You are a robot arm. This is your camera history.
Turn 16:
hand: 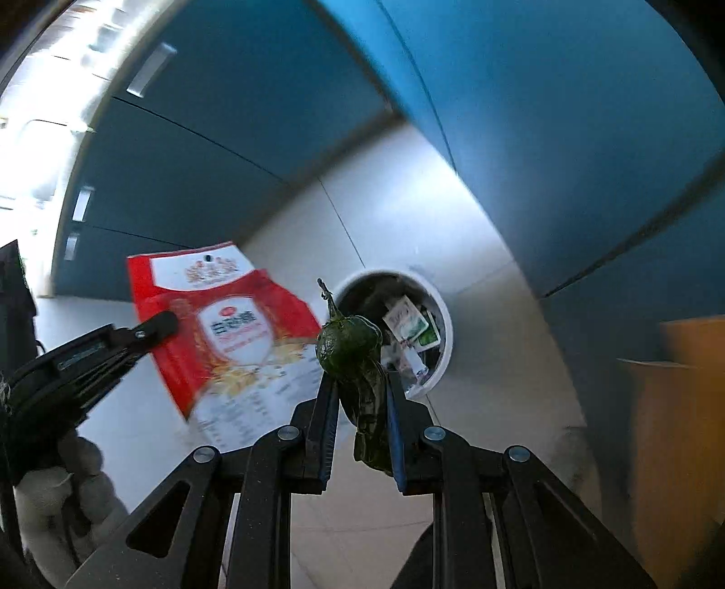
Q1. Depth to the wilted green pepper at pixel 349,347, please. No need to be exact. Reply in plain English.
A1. Roughly 108 mm.

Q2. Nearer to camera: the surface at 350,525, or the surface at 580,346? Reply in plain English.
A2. The surface at 580,346, by the look of it.

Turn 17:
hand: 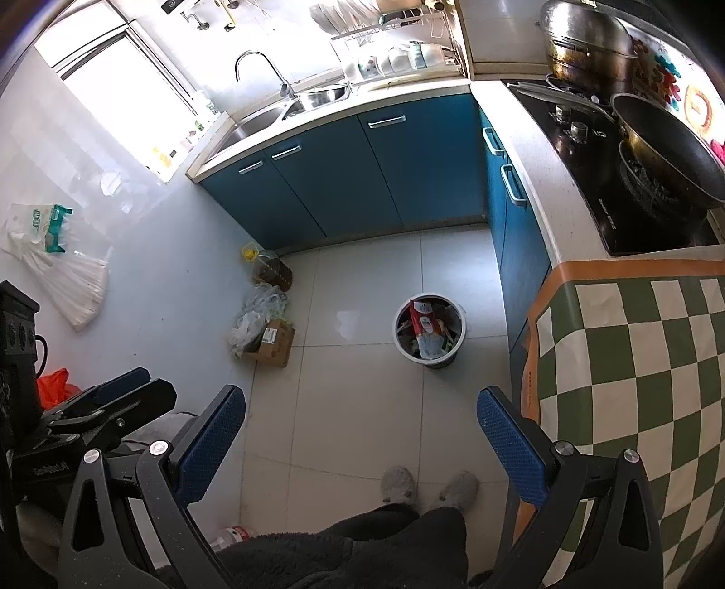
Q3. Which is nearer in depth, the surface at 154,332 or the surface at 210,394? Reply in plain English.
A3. That's the surface at 154,332.

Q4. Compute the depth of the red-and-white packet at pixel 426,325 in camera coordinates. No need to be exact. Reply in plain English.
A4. Roughly 931 mm from the viewpoint.

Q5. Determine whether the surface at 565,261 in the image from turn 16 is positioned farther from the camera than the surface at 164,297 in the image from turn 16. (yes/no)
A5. yes

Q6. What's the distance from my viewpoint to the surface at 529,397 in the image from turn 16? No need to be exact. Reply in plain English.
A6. Estimated at 533 mm.

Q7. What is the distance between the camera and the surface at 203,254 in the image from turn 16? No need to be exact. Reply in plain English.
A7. Around 170 mm.

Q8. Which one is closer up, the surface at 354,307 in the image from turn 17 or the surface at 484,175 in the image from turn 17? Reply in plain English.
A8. the surface at 484,175 in the image from turn 17

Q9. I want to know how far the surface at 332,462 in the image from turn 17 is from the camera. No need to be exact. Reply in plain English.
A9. 1034 mm, roughly.

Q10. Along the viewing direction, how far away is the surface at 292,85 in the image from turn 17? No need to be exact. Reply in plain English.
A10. About 1014 mm from the camera.

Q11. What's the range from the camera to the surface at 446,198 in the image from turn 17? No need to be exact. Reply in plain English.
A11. 1139 mm.

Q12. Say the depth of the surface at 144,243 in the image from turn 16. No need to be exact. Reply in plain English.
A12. I'd estimate 673 mm.

